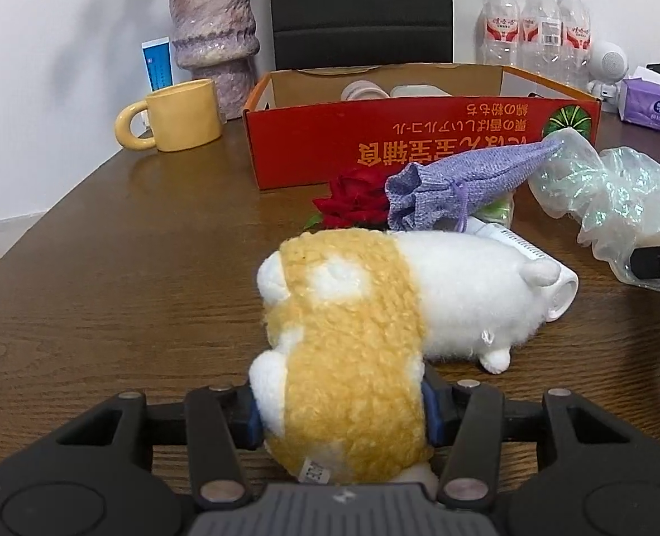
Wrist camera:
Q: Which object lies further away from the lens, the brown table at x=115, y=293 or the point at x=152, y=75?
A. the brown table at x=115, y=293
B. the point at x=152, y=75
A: B
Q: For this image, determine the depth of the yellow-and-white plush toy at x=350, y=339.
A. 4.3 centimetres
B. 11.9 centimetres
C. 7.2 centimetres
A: B
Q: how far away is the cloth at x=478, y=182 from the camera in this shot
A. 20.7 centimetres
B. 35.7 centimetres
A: A
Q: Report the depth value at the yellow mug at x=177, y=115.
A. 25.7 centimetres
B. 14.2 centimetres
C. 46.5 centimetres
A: C
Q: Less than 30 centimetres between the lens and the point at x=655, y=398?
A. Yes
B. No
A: A
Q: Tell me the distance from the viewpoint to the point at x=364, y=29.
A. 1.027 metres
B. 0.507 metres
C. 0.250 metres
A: B
